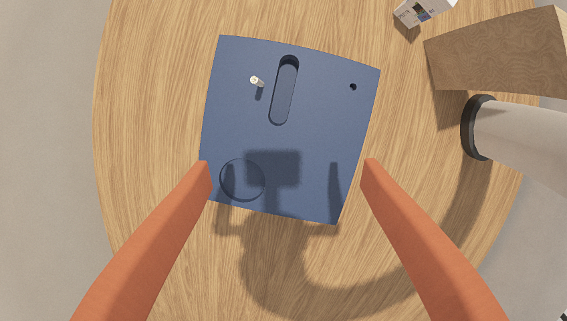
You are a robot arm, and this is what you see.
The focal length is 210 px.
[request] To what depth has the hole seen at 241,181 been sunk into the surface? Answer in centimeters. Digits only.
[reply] 0.7
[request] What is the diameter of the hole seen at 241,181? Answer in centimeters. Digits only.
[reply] 4.5
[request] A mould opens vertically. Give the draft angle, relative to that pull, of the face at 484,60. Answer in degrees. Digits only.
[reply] 0
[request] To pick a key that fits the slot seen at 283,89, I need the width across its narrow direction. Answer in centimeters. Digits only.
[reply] 1.7
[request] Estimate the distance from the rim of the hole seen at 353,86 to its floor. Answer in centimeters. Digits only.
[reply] 1.0
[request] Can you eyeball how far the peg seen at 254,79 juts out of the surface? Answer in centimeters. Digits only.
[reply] 4.0
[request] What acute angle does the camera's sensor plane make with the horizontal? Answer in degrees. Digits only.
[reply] 16
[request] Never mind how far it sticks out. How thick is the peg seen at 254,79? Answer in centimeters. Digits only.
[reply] 0.5
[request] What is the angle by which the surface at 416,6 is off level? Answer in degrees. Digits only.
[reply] 90
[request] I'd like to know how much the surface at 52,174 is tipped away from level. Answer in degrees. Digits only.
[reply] 90
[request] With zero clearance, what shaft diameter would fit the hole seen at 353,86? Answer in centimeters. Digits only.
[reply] 0.7
